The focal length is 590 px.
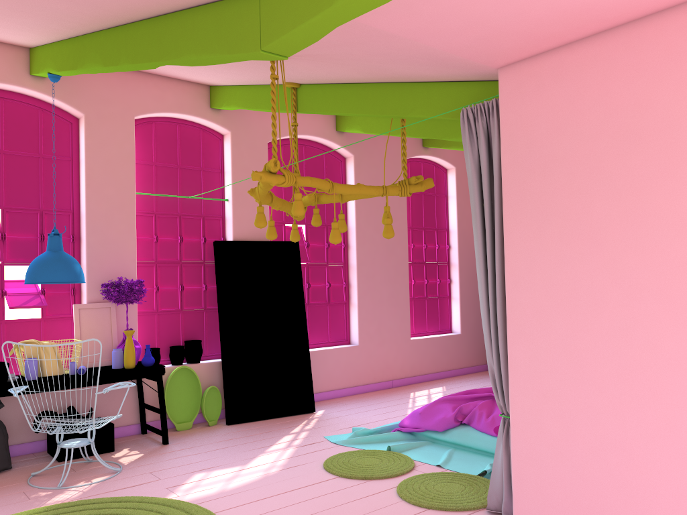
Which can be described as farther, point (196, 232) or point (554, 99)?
point (196, 232)

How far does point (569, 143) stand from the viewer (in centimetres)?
331

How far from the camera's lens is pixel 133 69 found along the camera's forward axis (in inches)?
162

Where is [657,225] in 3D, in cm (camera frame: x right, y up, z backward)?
(155, 19, -295)

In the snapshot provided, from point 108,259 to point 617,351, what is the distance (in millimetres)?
5304

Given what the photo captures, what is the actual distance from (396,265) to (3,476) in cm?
589

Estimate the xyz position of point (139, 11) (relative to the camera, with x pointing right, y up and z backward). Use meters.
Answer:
(-1.19, 1.48, -3.47)

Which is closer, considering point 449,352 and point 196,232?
point 196,232

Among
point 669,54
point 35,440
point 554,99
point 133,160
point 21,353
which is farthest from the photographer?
point 133,160

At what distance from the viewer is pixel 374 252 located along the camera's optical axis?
9.05 meters

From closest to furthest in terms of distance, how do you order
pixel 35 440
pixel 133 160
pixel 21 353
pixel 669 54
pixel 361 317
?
pixel 669 54 < pixel 21 353 < pixel 35 440 < pixel 133 160 < pixel 361 317

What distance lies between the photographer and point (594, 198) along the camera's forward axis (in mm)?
3199

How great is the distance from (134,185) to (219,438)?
2.98 meters

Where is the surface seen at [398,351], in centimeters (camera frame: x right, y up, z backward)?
(86, -135, -928)

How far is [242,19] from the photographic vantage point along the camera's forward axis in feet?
9.00

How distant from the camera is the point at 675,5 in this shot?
2874mm

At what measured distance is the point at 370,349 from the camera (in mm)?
8908

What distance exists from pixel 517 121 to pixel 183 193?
4848mm

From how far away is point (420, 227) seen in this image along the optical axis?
1001cm

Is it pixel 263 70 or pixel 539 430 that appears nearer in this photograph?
pixel 539 430

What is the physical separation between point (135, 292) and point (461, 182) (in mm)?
6168

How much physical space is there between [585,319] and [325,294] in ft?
18.6

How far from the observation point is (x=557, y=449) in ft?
11.1
